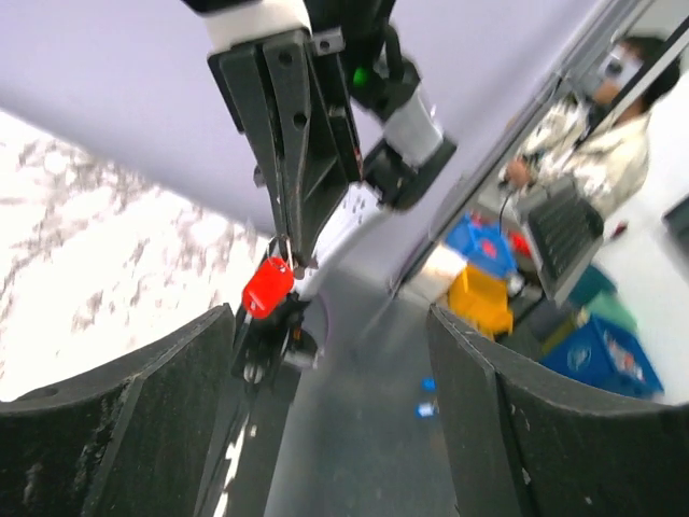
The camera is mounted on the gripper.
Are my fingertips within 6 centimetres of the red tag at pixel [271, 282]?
no

